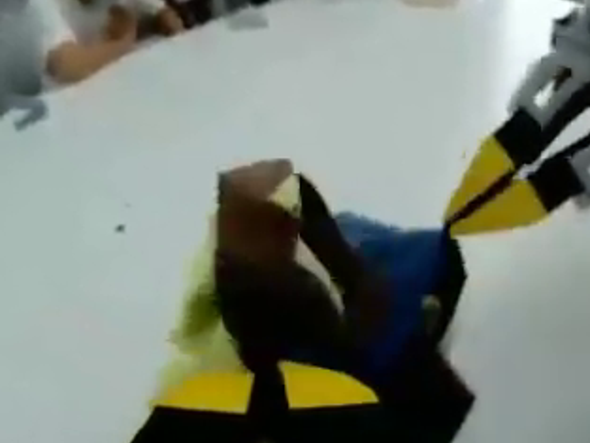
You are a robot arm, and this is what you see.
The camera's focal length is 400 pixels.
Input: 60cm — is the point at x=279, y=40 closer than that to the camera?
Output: No
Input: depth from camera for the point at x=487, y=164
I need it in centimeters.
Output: Around 18.3cm
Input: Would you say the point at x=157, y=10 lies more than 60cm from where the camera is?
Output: Yes
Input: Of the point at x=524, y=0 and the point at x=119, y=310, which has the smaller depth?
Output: The point at x=119, y=310
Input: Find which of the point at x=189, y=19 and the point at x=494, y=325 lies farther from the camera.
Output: The point at x=189, y=19
